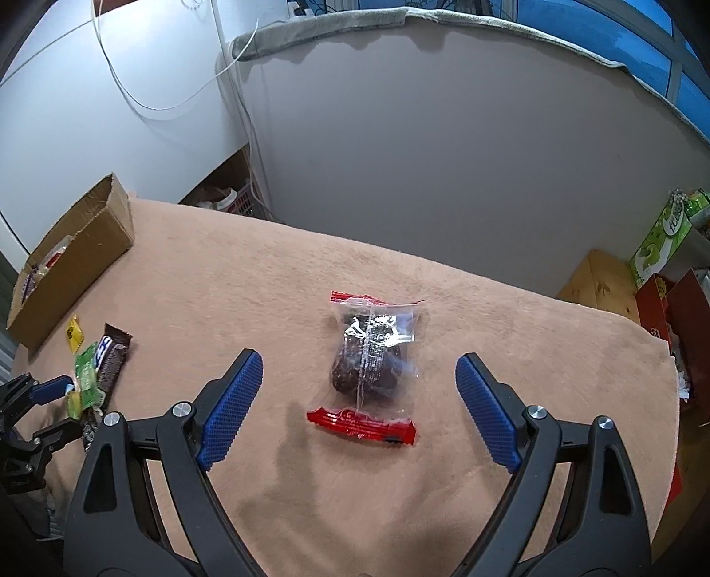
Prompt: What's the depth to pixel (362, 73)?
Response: About 431 mm from the camera.

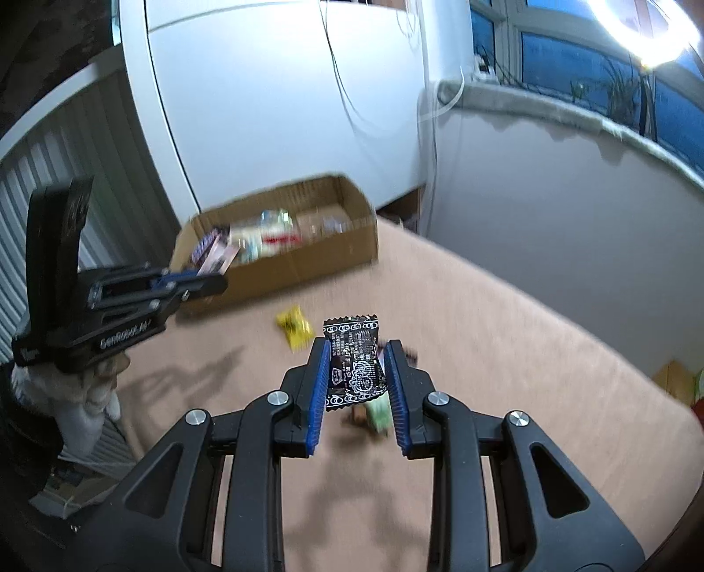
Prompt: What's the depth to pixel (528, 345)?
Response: About 222 mm from the camera.

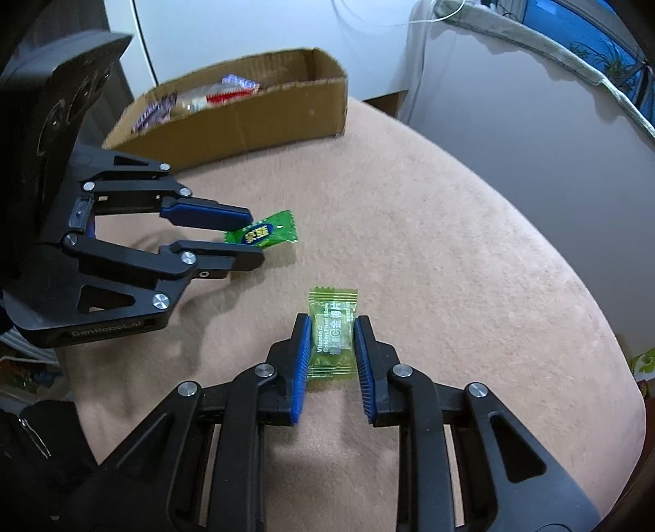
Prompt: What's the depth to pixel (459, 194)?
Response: About 192 mm from the camera.

